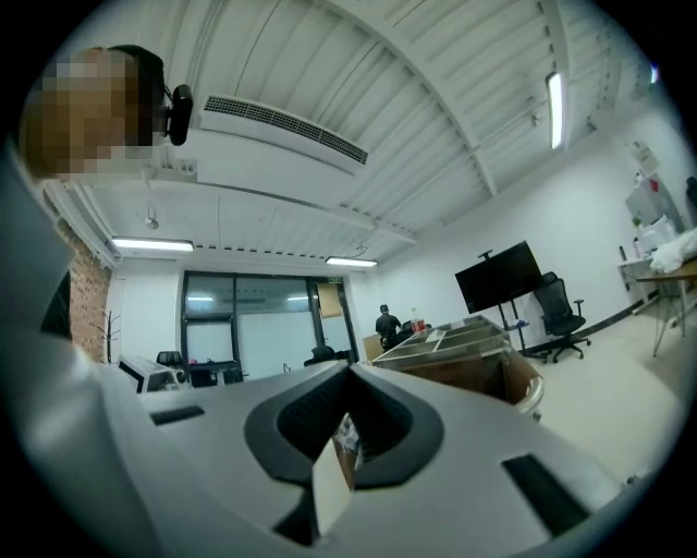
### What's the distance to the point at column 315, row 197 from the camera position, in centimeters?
166.6

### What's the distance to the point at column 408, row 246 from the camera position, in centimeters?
371.0

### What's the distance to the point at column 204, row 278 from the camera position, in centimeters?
257.3

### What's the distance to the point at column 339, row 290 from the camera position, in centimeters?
418.7

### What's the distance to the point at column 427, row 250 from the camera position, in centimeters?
333.6

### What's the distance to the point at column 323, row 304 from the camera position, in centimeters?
380.1

